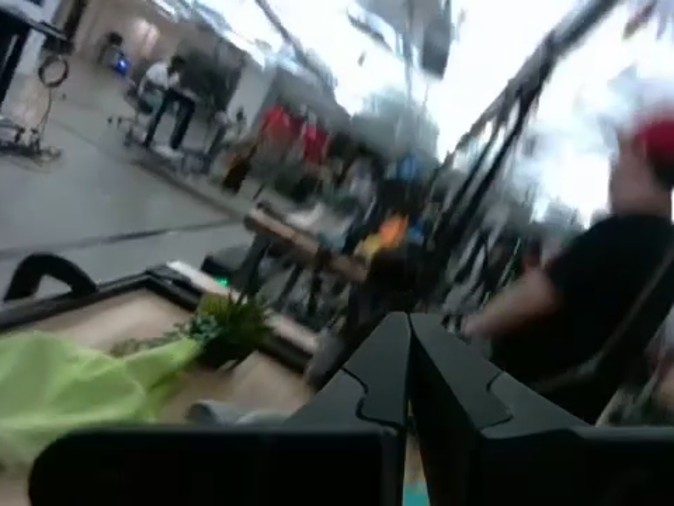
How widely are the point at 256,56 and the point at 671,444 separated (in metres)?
5.782

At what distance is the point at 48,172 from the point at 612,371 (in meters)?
4.242

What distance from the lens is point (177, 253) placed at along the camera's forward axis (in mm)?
3483

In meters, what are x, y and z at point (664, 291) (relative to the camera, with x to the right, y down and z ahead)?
(0.496, 0.058, 0.646)

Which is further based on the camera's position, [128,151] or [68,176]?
[128,151]

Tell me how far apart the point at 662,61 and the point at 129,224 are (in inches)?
163.04

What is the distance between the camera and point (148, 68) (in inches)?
210.71

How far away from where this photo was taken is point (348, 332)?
767mm

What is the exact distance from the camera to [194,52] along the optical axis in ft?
17.462

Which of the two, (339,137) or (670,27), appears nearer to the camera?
(670,27)

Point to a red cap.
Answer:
(671, 142)

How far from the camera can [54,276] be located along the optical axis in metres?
0.635

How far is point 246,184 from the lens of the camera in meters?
5.455

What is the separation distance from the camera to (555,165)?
3.847 metres

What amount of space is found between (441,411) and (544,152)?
4290 mm

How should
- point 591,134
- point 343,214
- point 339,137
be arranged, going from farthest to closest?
point 339,137 > point 591,134 > point 343,214

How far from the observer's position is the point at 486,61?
4.442 metres

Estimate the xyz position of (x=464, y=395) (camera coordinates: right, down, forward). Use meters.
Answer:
(0.019, 0.021, 0.065)
